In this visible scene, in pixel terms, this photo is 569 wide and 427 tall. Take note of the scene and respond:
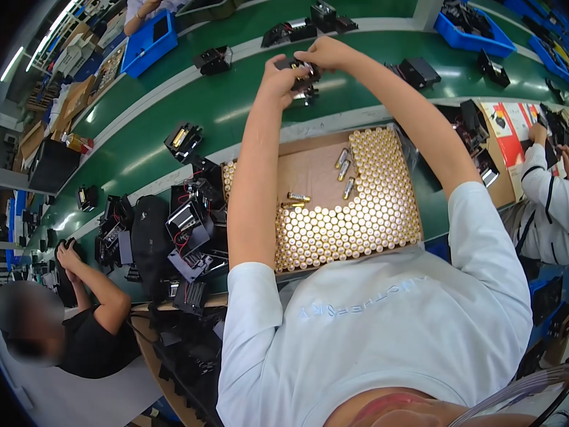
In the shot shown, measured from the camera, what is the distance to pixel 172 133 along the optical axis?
0.51m

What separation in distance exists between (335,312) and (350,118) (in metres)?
0.42

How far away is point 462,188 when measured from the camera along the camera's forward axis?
22.4cm

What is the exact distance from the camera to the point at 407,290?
0.734 ft

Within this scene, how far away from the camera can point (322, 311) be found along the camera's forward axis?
0.816 feet

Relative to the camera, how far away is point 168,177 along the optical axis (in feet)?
1.80

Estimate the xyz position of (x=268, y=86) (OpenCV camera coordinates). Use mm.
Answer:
(-32, -227, 343)

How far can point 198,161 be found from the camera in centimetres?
44.2

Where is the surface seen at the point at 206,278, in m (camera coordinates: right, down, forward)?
(-0.180, 0.147, 0.462)

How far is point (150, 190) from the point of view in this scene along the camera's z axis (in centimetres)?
55.5

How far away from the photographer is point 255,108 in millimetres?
346

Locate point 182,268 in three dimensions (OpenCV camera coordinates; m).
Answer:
(-0.228, 0.120, 0.438)

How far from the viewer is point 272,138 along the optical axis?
35.5 centimetres

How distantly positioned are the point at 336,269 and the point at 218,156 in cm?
38.2

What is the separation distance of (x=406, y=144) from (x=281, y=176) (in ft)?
0.93

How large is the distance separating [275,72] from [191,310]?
52.5cm

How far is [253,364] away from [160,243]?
0.38 m

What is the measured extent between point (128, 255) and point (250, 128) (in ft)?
1.47
